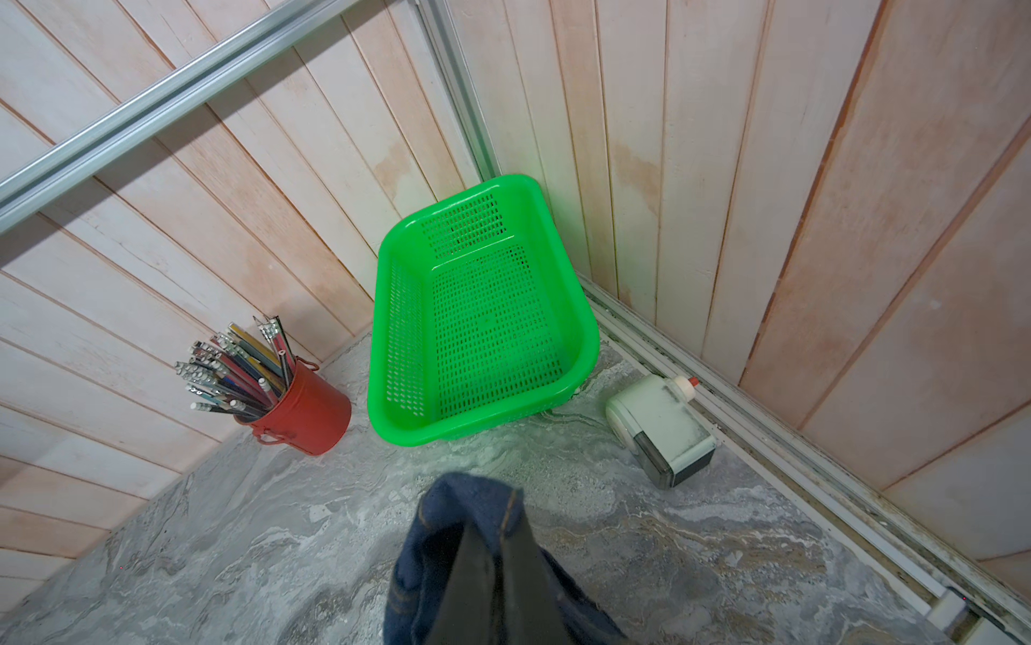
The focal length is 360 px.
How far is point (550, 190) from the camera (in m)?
0.520
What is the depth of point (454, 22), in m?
0.462
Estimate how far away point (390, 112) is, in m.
0.516
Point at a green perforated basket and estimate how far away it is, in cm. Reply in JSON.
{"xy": [485, 328], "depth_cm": 54.2}
